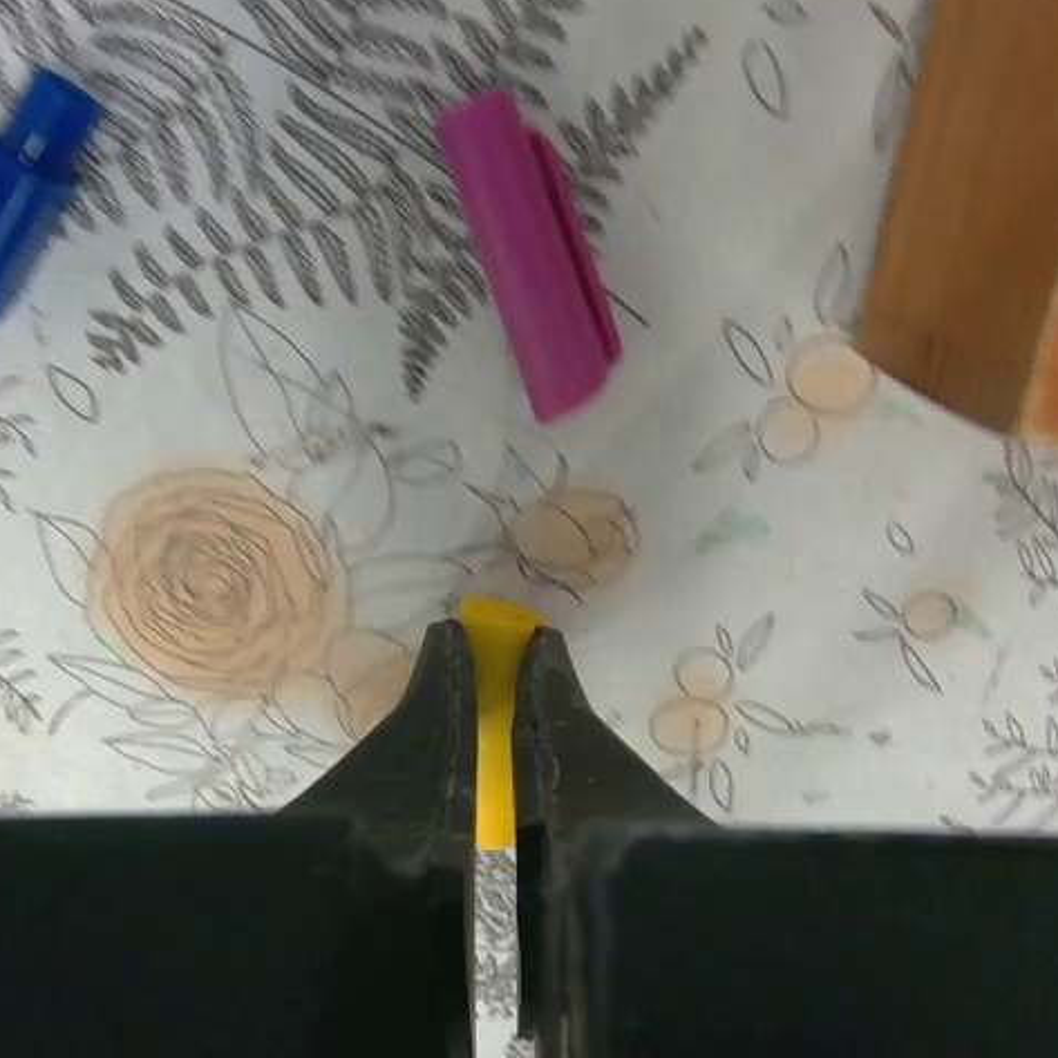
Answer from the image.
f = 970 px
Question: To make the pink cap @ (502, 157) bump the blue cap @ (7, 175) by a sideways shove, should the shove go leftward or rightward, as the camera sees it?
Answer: leftward

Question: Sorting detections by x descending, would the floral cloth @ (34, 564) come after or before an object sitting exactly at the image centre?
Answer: after

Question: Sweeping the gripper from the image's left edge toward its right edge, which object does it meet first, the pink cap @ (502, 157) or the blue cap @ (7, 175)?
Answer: the blue cap

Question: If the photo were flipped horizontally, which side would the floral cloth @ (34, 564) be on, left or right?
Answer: right

